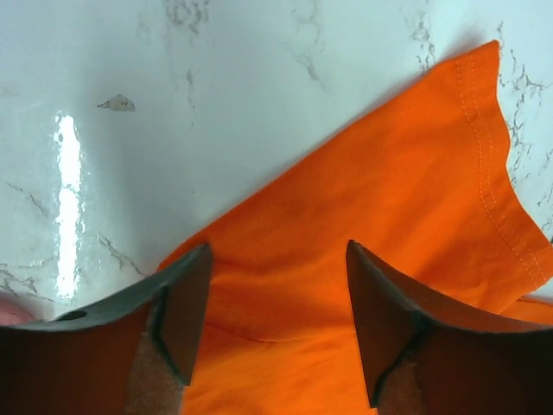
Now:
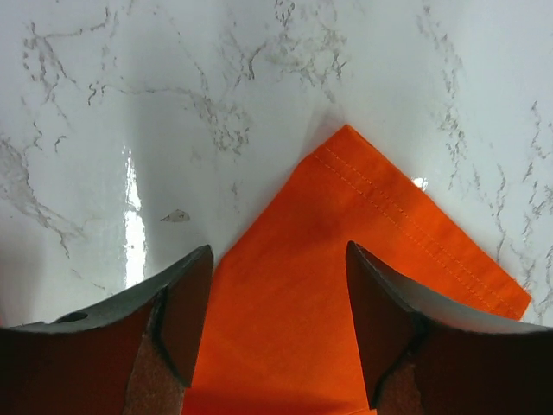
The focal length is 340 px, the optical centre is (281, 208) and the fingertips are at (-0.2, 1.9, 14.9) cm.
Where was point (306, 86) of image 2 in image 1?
out of view
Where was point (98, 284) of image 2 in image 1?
[14, 183]
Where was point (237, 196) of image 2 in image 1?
[192, 86]
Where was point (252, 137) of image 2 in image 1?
[213, 14]
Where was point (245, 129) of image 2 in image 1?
[205, 1]
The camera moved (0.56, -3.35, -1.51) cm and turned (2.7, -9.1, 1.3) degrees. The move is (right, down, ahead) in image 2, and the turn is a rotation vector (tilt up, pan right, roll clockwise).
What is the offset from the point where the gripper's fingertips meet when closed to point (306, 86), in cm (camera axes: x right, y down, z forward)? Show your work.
In image 1: out of view, so can't triangulate
Depth by eye ≈ 13.8 cm
Right of the camera = (x − centre x) × depth ÷ focal length = (306 − 281) × 13.8 ÷ 340 = 1.0 cm
Down from the camera = (y − centre y) × depth ÷ focal length = (86 − 208) × 13.8 ÷ 340 = -5.0 cm
Offset = (right, down, depth) − fingertips = (1.0, -5.0, 13.8) − (-0.2, 1.9, 14.9) = (1.2, -6.9, -1.1) cm
Between the fingers? no
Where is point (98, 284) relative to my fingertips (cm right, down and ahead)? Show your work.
In image 1: (14, 183)
Lens distortion: small
Without the rotation = (14, 183) rotated by (-2.7, 9.1, -1.3) degrees = (92, 206)
Parallax in y = 206 − 284 = -78 px
Pixels from centre = 206 − 208 = -2 px
Depth = (focal length × move down − pixels from centre × move ahead) ÷ parallax = (340 × (-3.35) − (-2) × (-1.51)) ÷ (-78) = (-1139 − 3.02) ÷ (-78) = -1142.02 ÷ (-78) = 14.6 cm
Right of the camera = (x − centre x) × depth ÷ focal length = (98 − 281) × 14.6 ÷ 340 = -7.9 cm
Down from the camera = (y − centre y) × depth ÷ focal length = (284 − 208) × 14.6 ÷ 340 = 3.3 cm
Offset = (right, down, depth) − fingertips = (-7.9, 3.3, 14.6) − (-0.2, 1.9, 14.9) = (-7.7, 1.4, -0.3) cm
Between the fingers? no
